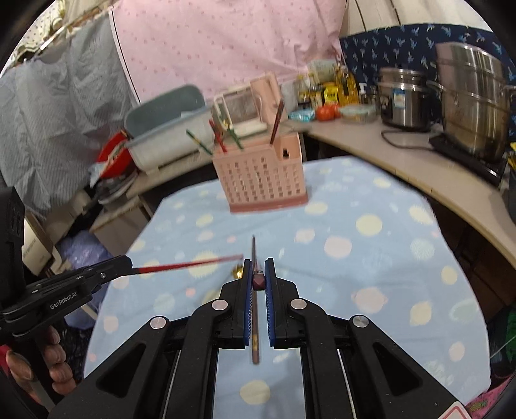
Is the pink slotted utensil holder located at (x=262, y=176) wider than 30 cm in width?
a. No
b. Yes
a.

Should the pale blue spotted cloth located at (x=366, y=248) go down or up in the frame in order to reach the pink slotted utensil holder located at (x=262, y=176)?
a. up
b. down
a.

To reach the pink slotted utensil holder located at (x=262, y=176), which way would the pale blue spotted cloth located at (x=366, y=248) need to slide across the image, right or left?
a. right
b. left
b.

